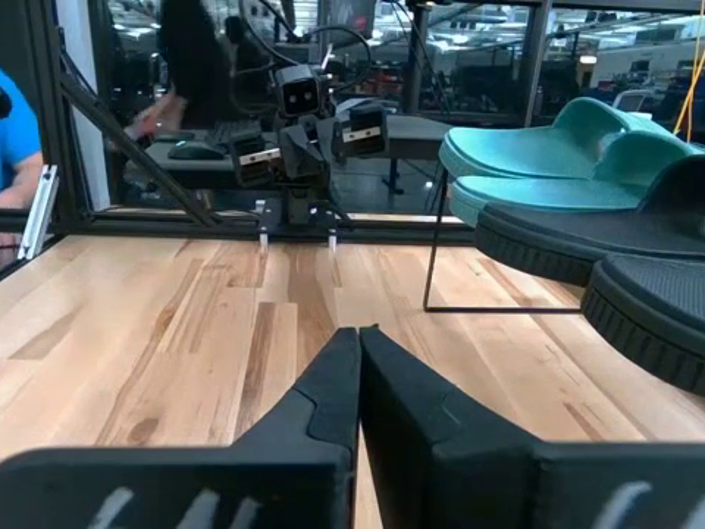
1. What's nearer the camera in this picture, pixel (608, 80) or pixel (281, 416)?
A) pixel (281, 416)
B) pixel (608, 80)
A
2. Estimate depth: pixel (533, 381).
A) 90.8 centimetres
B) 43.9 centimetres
B
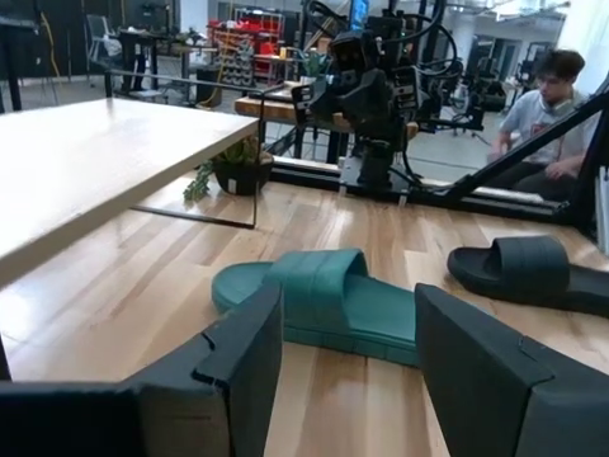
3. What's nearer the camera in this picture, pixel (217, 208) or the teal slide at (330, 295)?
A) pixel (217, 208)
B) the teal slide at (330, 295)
B
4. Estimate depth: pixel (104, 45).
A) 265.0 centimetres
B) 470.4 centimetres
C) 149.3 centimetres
B
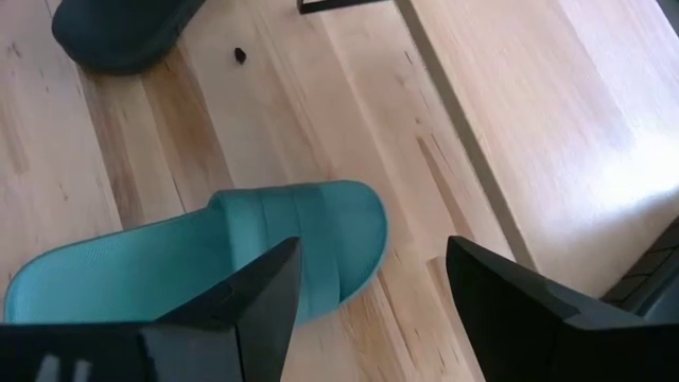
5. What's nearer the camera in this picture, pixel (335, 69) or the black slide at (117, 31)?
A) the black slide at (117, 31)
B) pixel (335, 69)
A
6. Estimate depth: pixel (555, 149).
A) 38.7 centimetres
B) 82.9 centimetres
A
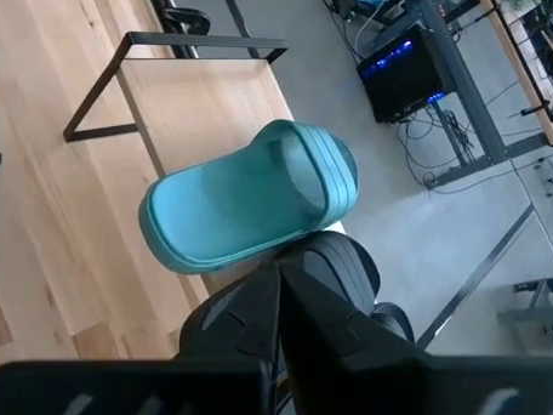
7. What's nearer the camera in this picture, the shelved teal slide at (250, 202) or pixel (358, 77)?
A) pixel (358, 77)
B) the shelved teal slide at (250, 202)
B
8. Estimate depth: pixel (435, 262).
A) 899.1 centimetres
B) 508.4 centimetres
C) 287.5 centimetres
C
